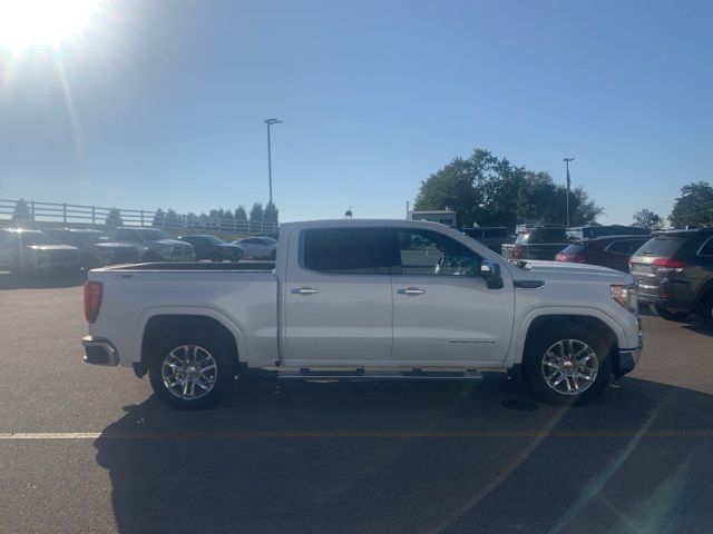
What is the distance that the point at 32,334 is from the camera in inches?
426

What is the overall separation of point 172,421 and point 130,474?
4.35 ft

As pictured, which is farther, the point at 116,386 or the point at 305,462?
the point at 116,386

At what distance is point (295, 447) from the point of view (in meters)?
5.52

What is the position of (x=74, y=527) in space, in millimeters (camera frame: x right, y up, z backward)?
(-1793, -1659, -4086)

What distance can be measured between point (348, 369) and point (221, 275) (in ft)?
5.34

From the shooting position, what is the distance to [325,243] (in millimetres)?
6684

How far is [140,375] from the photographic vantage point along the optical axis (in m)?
6.70

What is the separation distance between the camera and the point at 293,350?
21.3 feet

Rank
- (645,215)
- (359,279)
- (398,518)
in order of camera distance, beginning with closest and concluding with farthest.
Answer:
(398,518) < (359,279) < (645,215)

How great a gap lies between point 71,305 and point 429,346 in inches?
436

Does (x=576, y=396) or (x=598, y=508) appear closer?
(x=598, y=508)

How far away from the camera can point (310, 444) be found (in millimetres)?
5598

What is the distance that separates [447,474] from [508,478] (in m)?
0.45

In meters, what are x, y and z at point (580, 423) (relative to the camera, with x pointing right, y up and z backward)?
(2.12, -1.48, -6.08)

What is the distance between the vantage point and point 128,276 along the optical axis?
6523 mm

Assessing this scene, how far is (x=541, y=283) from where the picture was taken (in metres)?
6.47

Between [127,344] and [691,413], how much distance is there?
5.65m

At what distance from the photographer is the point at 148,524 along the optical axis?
4129mm

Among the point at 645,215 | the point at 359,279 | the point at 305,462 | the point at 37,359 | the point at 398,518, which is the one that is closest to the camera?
the point at 398,518

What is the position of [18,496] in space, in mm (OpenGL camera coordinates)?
(-2379, -1619, -4527)

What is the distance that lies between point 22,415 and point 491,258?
4.94 meters

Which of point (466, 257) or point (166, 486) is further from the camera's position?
point (466, 257)
